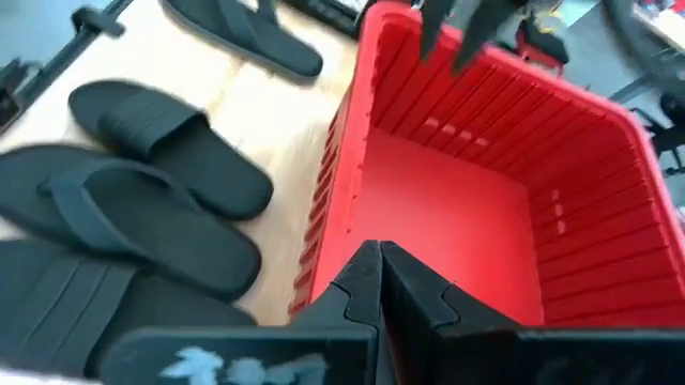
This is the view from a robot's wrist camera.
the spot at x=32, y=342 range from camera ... 27.5 centimeters
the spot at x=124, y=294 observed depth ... 31.4 centimeters
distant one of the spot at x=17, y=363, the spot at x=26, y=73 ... The spot at x=26, y=73
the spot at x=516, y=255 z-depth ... 58.1 centimeters
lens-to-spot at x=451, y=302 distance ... 6.6 centimeters
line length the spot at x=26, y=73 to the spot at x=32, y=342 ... 31.2 centimeters
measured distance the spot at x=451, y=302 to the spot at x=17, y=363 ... 36.5 centimeters
